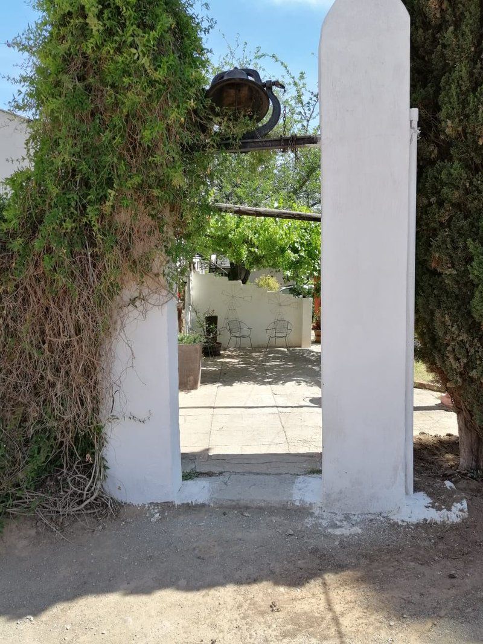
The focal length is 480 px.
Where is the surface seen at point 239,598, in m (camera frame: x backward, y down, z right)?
(-2.79, 1.60, -0.01)

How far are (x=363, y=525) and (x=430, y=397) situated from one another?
4.72m

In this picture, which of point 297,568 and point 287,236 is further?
point 287,236

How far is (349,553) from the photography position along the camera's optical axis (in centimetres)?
316

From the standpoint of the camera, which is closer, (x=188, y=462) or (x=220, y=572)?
(x=220, y=572)

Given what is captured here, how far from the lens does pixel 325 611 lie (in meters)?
2.66

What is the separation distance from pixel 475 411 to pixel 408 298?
1.10 meters

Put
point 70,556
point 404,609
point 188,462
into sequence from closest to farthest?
point 404,609, point 70,556, point 188,462

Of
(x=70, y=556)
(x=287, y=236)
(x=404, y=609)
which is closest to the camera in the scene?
(x=404, y=609)

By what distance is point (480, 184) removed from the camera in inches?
141

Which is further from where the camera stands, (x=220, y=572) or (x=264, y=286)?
(x=264, y=286)

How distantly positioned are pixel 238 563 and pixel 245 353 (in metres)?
10.0

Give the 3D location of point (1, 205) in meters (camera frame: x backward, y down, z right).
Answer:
(-3.56, -0.86, -1.77)

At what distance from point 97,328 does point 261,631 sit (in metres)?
2.15

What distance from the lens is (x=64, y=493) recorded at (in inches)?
141

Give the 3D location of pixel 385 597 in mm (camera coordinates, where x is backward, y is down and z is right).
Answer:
(-2740, 1566, 818)

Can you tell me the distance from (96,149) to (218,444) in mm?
3279

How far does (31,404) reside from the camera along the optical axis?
3.57m

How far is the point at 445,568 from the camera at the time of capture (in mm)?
2996

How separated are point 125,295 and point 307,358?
9.05 meters

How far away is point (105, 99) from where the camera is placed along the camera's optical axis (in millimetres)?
3221

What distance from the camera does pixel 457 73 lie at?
3602 millimetres

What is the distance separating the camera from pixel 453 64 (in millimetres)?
3693
